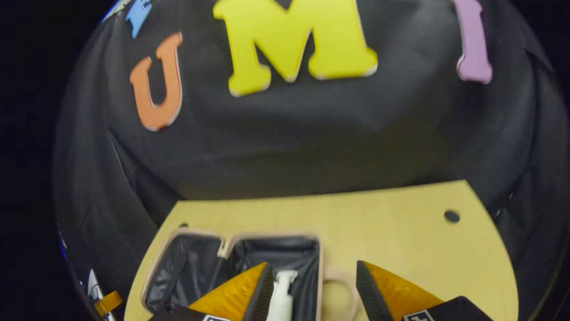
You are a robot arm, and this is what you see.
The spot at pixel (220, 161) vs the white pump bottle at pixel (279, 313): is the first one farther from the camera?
yep
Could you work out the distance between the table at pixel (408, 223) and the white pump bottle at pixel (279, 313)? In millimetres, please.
395
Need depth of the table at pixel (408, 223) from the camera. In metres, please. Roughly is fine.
0.49
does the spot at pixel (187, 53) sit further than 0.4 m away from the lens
yep
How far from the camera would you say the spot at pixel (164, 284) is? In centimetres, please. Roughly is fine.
38
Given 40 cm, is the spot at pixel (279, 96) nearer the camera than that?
nope
